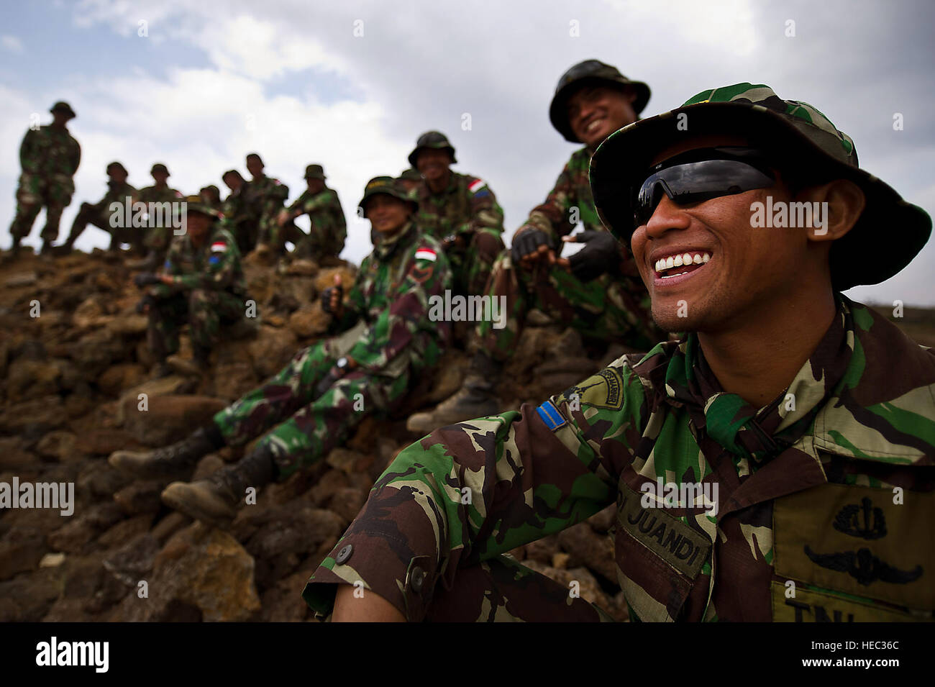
* **the spot at (436, 330) → the black tactical glove at pixel (595, 255) length:** 0.7 m
* **the soldier sitting on rocks at pixel (539, 245) → the spot at (731, 134) length:** 0.8 m
* **the black combat boot at pixel (169, 455) → the camouflage boonie hat at pixel (585, 80) length:** 1.8 m
* **the spot at (842, 197) → the spot at (796, 318) length:** 0.2 m
* **distance camera to the soldier sitting on rocks at pixel (539, 245):** 1.6 m
